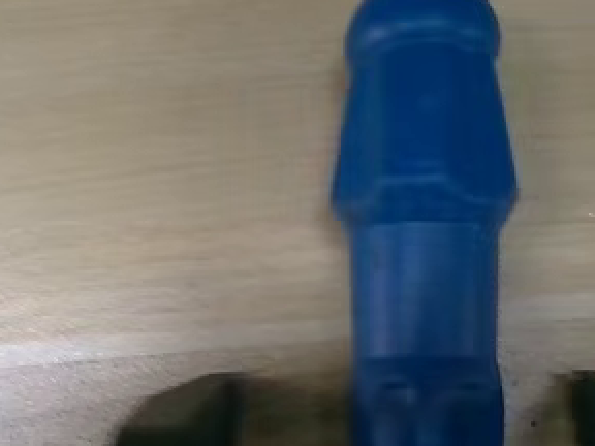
Of the two, the point at (56, 240) and the handle at (424, 341), the one nearest the camera is the handle at (424, 341).
Of the two, the point at (457, 395) and the point at (238, 133), the one nearest the camera is the point at (457, 395).
Of the two, the point at (445, 401) and the point at (519, 170), the one nearest the camera is the point at (445, 401).
The z-distance from the camera to the point at (472, 321) is 9 centimetres.
The range from the camera to the point at (496, 395) is 9 centimetres.
The handle at (424, 341) lies at a distance from the point at (519, 170) of about 3 centimetres.
